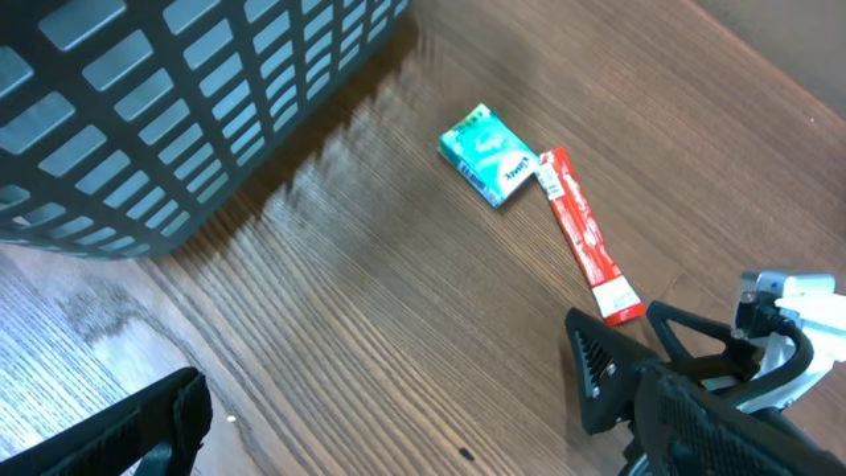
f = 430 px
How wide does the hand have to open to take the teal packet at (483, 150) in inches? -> About 2.8 inches.
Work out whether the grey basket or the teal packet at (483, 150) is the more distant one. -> My answer is the teal packet.
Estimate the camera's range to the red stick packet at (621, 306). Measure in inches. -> 13.7 inches from the camera.
